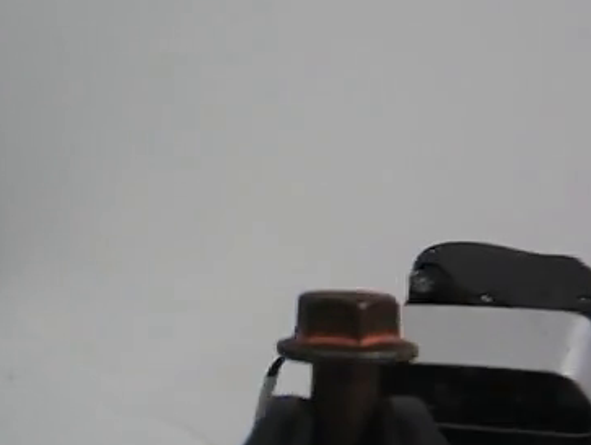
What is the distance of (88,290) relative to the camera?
2.315 feet

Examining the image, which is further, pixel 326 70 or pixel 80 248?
pixel 80 248

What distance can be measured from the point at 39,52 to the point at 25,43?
0.01 meters

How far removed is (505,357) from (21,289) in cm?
60.6

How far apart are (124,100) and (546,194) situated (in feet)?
1.12

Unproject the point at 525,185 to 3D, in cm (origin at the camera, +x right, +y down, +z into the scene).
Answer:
(17.4, -2.8, 60.2)

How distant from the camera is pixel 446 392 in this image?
0.19 meters

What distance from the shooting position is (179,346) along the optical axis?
701mm

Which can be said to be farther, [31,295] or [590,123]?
[31,295]

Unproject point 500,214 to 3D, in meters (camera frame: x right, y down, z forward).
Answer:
(0.158, -0.006, 0.612)

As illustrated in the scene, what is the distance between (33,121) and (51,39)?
69mm

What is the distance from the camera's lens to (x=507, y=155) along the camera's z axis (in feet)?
1.97

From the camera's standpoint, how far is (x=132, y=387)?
2.357 feet

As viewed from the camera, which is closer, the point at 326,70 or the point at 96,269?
the point at 326,70

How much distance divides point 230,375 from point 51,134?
25.2 cm

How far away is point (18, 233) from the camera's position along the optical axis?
0.71 m

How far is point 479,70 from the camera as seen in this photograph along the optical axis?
0.59 metres

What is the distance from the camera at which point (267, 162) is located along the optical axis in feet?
2.12

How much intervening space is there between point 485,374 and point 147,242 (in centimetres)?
52.6

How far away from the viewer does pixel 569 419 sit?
18.7cm

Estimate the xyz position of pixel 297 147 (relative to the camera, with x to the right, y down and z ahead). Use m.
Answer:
(0.001, -0.059, 0.637)
